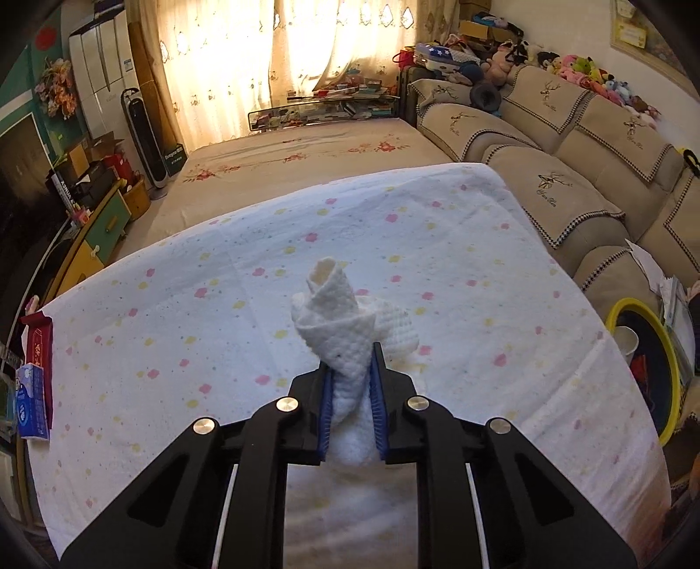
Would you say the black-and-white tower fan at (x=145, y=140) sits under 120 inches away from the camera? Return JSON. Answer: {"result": true}
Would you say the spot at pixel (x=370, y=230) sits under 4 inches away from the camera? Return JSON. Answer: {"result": false}
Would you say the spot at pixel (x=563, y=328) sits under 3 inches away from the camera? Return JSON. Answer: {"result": false}
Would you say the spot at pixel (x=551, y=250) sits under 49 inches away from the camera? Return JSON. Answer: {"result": true}
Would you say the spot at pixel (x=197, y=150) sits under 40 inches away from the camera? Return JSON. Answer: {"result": false}
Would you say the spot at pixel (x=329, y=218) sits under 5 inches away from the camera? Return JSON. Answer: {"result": false}
